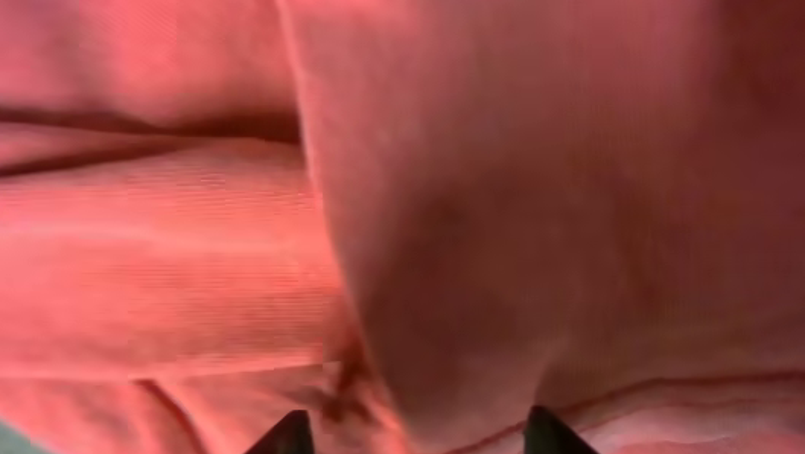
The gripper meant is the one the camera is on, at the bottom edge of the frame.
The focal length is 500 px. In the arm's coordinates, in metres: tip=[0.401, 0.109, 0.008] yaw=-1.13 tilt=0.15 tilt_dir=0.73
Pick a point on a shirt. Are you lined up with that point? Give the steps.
Shirt: at (483, 451)
Going straight down, the gripper lands at: (418, 400)
Error right in the picture ≈ 0.015 m
Error up in the picture ≈ -0.013 m
Picture right, in the arm's axes = (cos(yaw), sin(yaw)) = (cos(-1.13), sin(-1.13)) = (0.427, -0.904)
Picture up, in the arm's axes = (-sin(yaw), cos(yaw)) = (0.904, 0.427)
Move = error right · picture right + error up · picture up = 0.015 · (0.427, -0.904) + (-0.013) · (0.904, 0.427) = (-0.005, -0.019) m
Target = tip + move = (0.401, 0.109) + (-0.005, -0.019) = (0.396, 0.090) m
Distance to move = √((-0.005)² + (-0.019)²) = 0.01965 m
Lined up (within 0.02 m)? 0.01965 < 0.02, so yes
